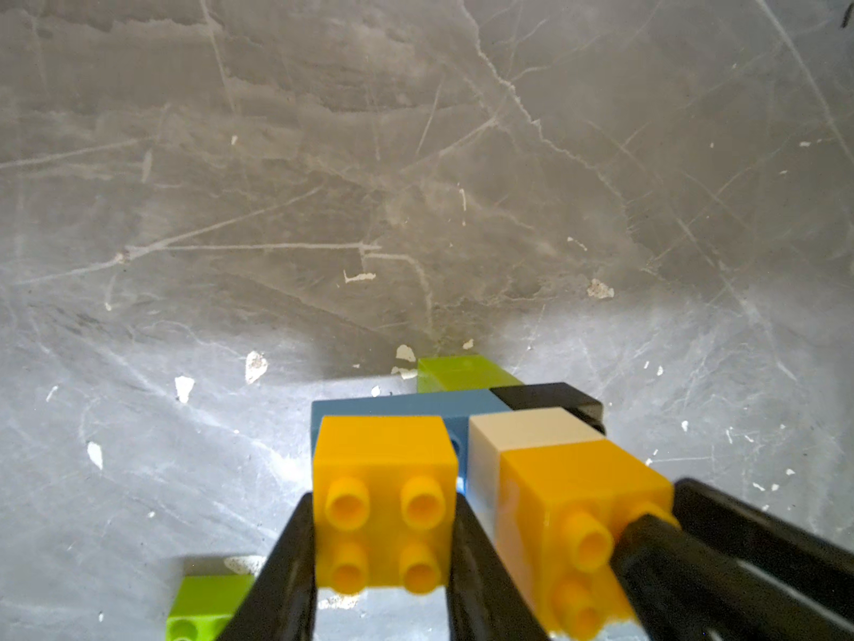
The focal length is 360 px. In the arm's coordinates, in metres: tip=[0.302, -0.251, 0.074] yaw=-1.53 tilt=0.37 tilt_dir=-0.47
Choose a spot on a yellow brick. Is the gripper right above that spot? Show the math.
Yellow brick: pixel (385, 463)
Where the gripper would land: (376, 513)
Error right in the image ≈ 0.000 m
Error up in the image ≈ 0.021 m
Image right, in the arm's axes = (cos(yaw), sin(yaw)) = (cos(-1.53), sin(-1.53)) = (0.041, -0.999)
Image up, in the arm's axes = (-sin(yaw), cos(yaw)) = (0.999, 0.041)
Move = error right × image right + error up × image up = 0.000 × (0.041, -0.999) + 0.021 × (0.999, 0.041) = (0.021, 0.001) m
Target = tip + move = (0.302, -0.251) + (0.021, 0.001) = (0.323, -0.250) m
Length of the move = √(0.021² + 0.001²) = 0.021 m
Lined up (within 0.02 m)? 0.021 ≥ 0.02, so no
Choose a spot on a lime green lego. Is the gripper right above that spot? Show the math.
Lime green lego: pixel (207, 602)
Where the gripper would land: (376, 513)
Error right in the image ≈ -0.062 m
Error up in the image ≈ -0.072 m
Image right, in the arm's axes = (cos(yaw), sin(yaw)) = (cos(-1.53), sin(-1.53)) = (0.041, -0.999)
Image up, in the arm's axes = (-sin(yaw), cos(yaw)) = (0.999, 0.041)
Move = error right × image right + error up × image up = -0.062 × (0.041, -0.999) + (-0.072) × (0.999, 0.041) = (-0.074, 0.059) m
Target = tip + move = (0.302, -0.251) + (-0.074, 0.059) = (0.228, -0.192) m
Length of the move = √((-0.074)² + 0.059²) = 0.095 m
Lined up (within 0.02 m)? 0.095 ≥ 0.02, so no
